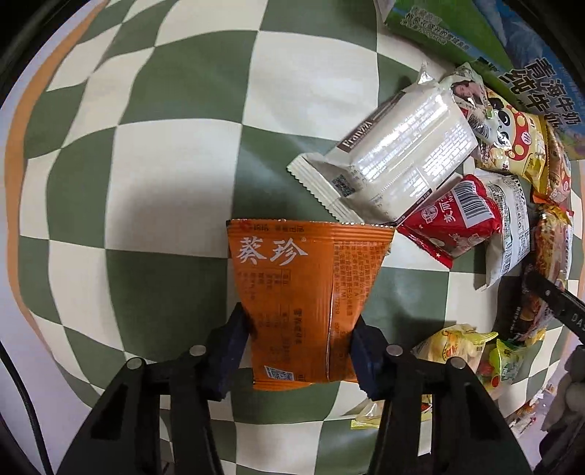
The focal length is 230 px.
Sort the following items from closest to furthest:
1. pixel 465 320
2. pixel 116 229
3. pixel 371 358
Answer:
pixel 371 358
pixel 116 229
pixel 465 320

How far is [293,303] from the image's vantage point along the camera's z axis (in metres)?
0.092

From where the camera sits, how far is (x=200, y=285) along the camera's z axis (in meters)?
0.121

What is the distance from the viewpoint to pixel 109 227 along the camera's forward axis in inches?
4.35

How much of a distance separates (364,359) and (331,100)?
149mm

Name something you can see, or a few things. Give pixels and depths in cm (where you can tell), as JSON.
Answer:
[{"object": "long cream wrapper", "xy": [395, 160]}, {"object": "orange packet", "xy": [307, 299], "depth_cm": 9.1}]

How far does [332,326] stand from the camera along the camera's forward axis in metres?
0.090

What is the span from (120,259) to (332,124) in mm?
163

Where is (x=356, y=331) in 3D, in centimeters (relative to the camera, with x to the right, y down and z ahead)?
(2.8, 3.9, 8.8)

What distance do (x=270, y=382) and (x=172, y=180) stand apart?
12.4cm

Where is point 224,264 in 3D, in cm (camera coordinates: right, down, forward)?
(-3.8, 1.3, 12.2)

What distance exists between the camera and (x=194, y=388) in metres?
0.053

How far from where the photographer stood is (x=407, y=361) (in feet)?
0.212

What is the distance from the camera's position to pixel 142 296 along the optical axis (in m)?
0.116

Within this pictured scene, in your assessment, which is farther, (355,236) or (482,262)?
(482,262)

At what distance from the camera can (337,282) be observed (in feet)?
0.295

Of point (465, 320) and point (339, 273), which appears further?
point (465, 320)

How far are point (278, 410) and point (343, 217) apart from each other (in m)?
0.145
